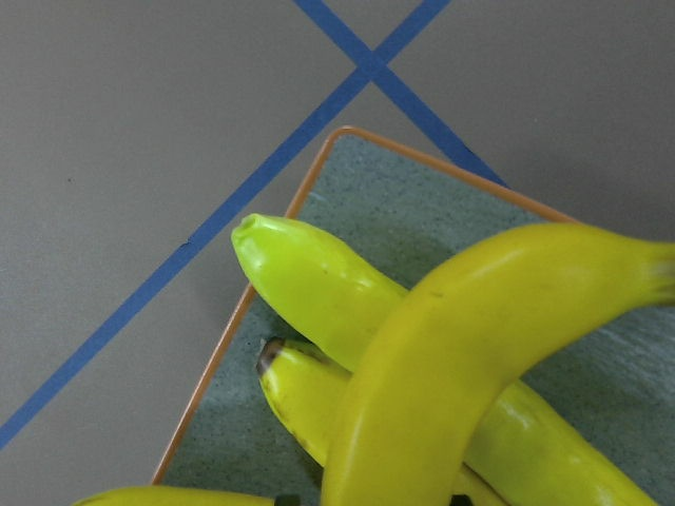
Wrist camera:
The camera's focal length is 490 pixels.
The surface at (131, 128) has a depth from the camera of 28 cm.
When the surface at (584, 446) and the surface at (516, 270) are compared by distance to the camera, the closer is the surface at (516, 270).
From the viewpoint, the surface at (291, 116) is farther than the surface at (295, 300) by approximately 9 cm.
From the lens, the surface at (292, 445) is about 21 cm away.
